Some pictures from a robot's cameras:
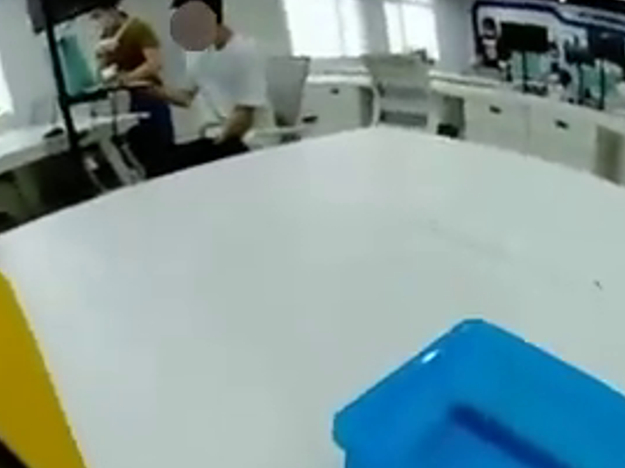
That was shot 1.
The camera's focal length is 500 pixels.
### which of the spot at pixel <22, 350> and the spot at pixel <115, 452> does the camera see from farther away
The spot at pixel <115, 452> sits farther back.

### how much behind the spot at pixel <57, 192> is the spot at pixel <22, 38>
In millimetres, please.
About 1095 millimetres.

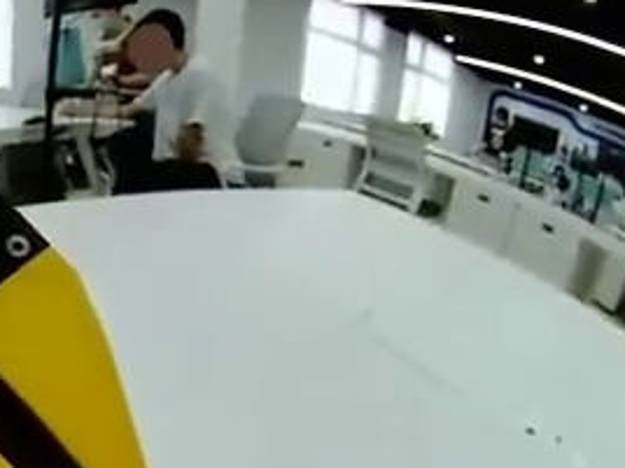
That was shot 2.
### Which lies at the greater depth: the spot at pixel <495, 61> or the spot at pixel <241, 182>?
The farther one is the spot at pixel <495, 61>.

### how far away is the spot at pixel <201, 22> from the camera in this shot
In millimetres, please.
About 3365 millimetres.

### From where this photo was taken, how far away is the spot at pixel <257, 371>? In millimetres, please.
Maybe 350 millimetres.

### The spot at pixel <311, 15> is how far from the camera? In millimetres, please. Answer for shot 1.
Approximately 4495 millimetres.

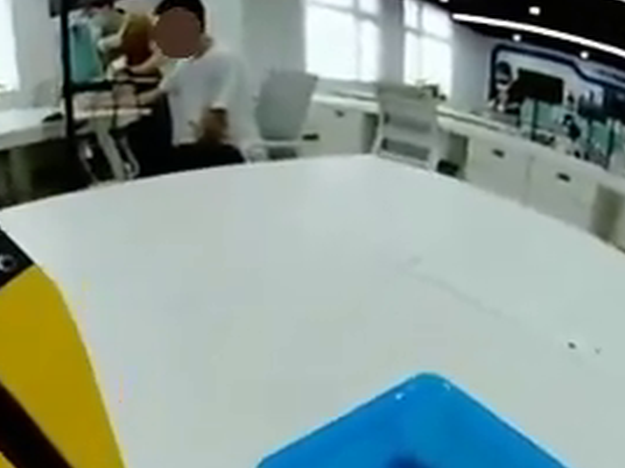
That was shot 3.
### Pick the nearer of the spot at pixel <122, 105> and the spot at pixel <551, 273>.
The closer one is the spot at pixel <551, 273>.

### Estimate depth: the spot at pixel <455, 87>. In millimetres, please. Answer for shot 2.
It's roughly 5750 millimetres from the lens.

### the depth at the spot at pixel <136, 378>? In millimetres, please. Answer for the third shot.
Close to 290 millimetres.

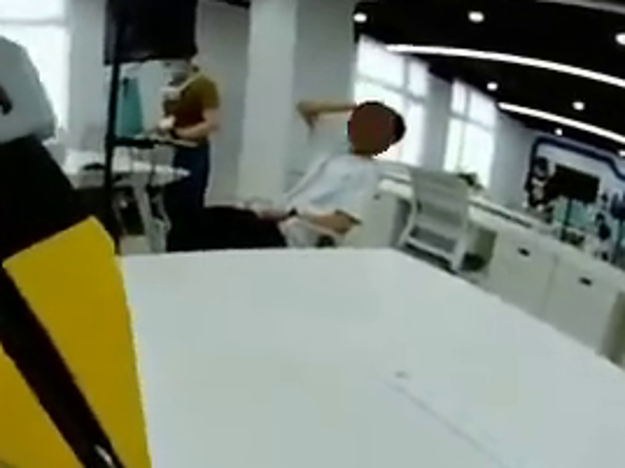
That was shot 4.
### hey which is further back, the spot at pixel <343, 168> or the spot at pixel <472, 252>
The spot at pixel <472, 252>, I'd say.

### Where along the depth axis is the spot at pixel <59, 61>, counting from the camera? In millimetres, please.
Maybe 3327 millimetres.

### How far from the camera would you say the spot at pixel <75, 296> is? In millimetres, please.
Depth: 77 millimetres.

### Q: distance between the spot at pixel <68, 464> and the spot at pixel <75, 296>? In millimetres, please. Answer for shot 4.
Just about 30 millimetres.

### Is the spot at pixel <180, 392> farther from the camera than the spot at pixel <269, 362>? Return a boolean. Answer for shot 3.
False

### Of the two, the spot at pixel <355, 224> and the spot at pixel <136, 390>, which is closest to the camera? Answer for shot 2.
The spot at pixel <136, 390> is in front.

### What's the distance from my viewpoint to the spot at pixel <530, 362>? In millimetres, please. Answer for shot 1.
I'd say 232 millimetres.

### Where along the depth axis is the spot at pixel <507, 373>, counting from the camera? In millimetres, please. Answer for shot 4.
It's 617 millimetres away.

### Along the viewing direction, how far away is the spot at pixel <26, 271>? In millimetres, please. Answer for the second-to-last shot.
It's roughly 70 millimetres from the lens.

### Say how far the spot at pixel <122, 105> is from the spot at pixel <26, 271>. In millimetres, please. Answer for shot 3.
Close to 2100 millimetres.

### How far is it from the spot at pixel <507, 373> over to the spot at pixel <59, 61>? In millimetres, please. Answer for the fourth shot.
Straight line: 3778 millimetres.

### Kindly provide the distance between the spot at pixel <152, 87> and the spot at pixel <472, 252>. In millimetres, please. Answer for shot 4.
My estimate is 1793 millimetres.

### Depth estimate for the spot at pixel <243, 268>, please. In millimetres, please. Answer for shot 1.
I'd say 447 millimetres.

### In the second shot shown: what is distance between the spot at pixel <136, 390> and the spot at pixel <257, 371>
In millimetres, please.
About 94 millimetres, straight-line.

